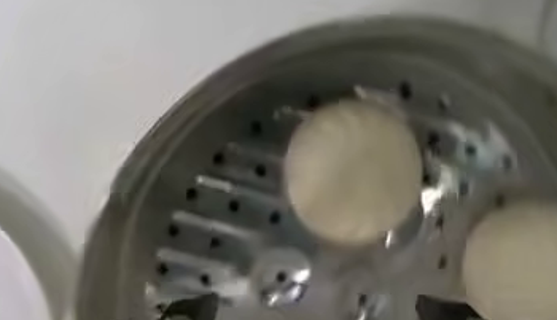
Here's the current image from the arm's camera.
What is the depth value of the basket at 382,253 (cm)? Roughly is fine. ~30 cm
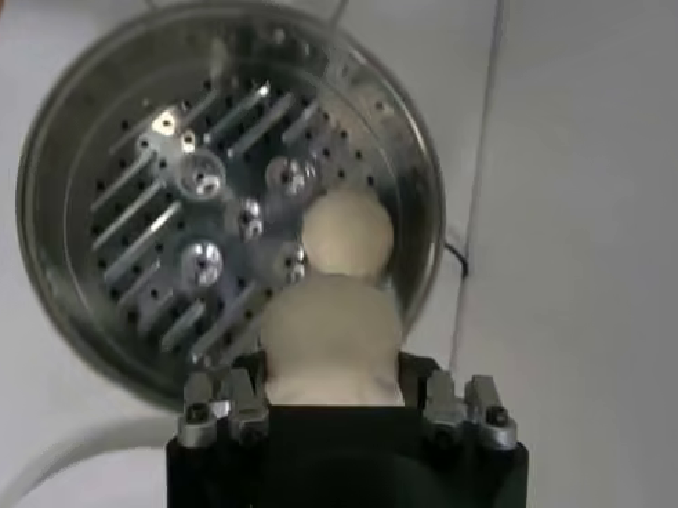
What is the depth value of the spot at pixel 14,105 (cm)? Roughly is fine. ~48 cm
